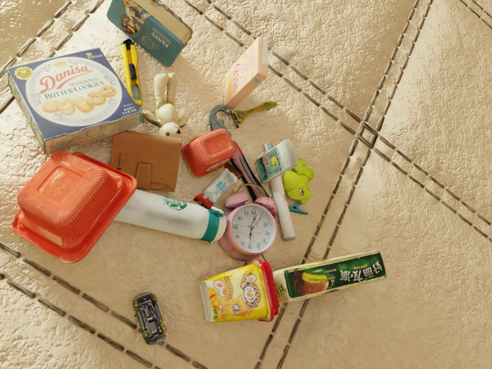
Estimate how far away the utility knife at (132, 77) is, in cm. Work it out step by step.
Edges: (127, 38), (136, 104)
Real size parallel to the image plane ~ 13.5 cm
Size in pixels = sqrt((136 - 127)**2 + (104 - 38)**2) = 67 px
Focal length ~ 470 px
Depth = focal length * real size / size in pixels = 470 * 13.5 / 67 = 94.7 cm
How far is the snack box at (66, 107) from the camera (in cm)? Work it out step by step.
Edges: (23, 115), (123, 84)
Real size parallel to the image plane ~ 19.2 cm
Size in pixels = sqrt((123 - 23)**2 + (115 - 84)**2) = 105 px
Depth = focal length * real size / size in pixels = 470 * 19.2 / 105 = 85.9 cm
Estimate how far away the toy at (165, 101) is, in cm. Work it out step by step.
Edges: (165, 73), (165, 136)
Real size parallel to the image plane ~ 12.6 cm
Size in pixels = 136 - 73 = 63 px
Depth = focal length * real size / size in pixels = 470 * 12.6 / 63 = 94.0 cm
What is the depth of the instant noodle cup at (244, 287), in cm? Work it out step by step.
Edges: (200, 290), (276, 291)
Real size parallel to the image plane ~ 14.2 cm
Size in pixels = sqrt((276 - 200)**2 + (291 - 290)**2) = 76 px
Depth = focal length * real size / size in pixels = 470 * 14.2 / 76 = 87.8 cm
